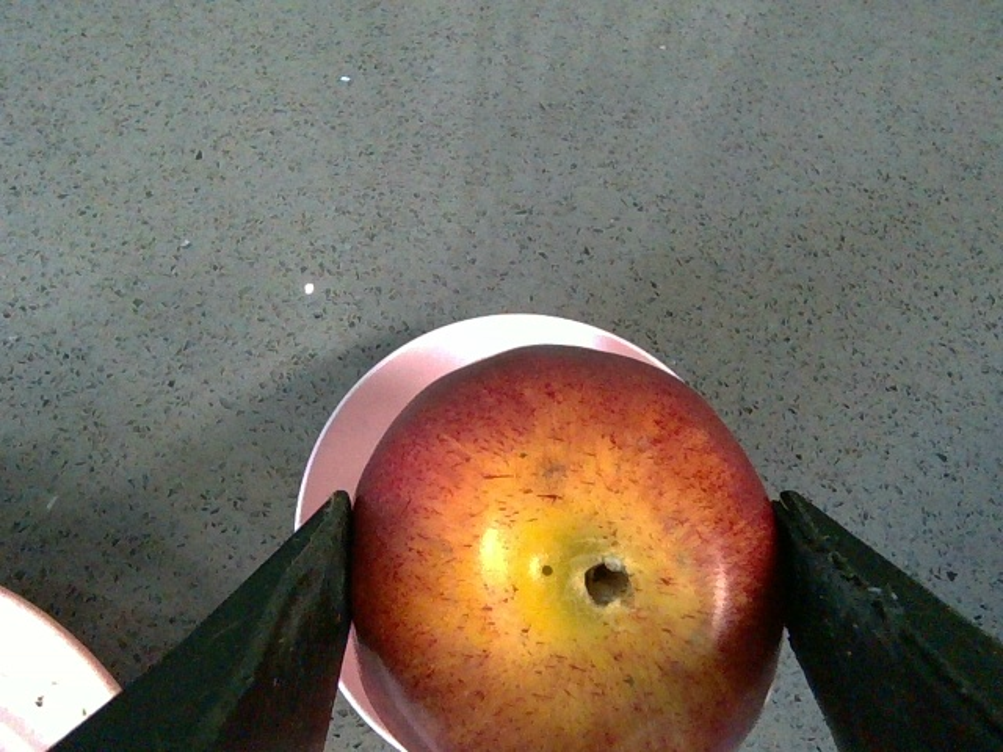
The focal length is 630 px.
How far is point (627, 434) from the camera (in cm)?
8.8
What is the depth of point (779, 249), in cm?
26.6
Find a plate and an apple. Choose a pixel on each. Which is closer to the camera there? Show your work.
Plate: pixel (370, 406), depth ≈ 16.7 cm
Apple: pixel (566, 583), depth ≈ 8.2 cm
Compare the depths: 8.2 < 16.7
Closer to the camera: apple
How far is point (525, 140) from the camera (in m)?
0.278
